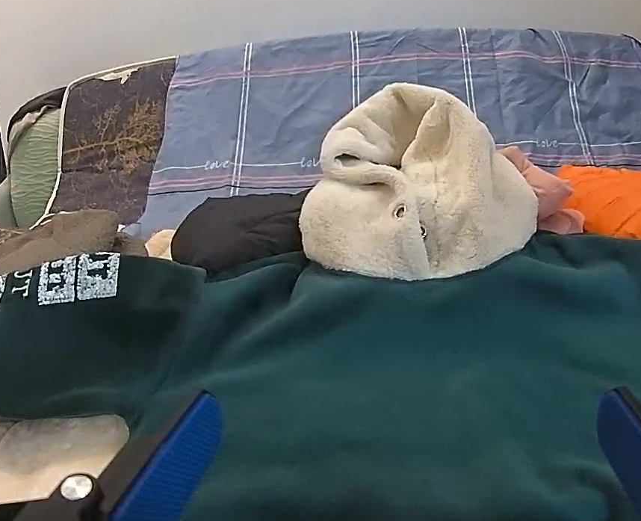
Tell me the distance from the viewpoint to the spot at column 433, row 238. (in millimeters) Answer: 424
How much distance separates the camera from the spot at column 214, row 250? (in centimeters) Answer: 46.5
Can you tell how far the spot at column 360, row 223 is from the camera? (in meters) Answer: 0.448
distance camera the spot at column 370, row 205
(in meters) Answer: 0.458
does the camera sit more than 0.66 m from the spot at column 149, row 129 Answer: yes
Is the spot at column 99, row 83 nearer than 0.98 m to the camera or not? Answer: no
